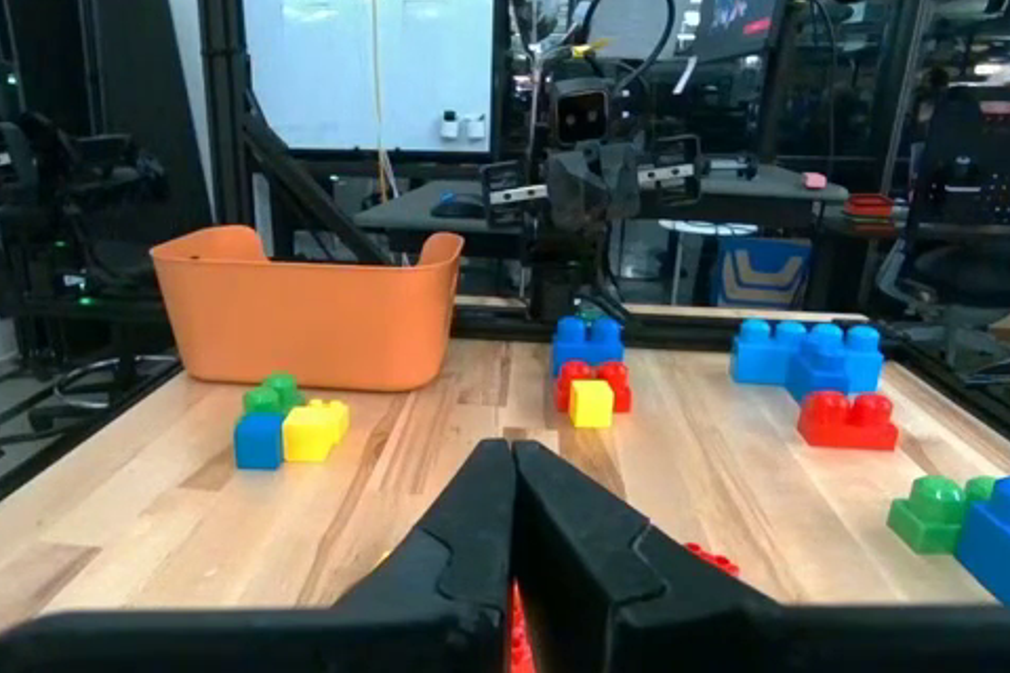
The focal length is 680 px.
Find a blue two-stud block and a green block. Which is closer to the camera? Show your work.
Blue two-stud block: at (760, 350), depth ≈ 65.1 cm
Green block: at (928, 514), depth ≈ 40.2 cm
Compare the depths: 40.2 < 65.1
Closer: green block
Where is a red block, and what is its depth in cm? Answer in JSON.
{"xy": [840, 423], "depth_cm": 52.7}
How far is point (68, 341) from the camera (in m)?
2.840
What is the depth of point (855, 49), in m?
3.487
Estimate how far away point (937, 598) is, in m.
0.366
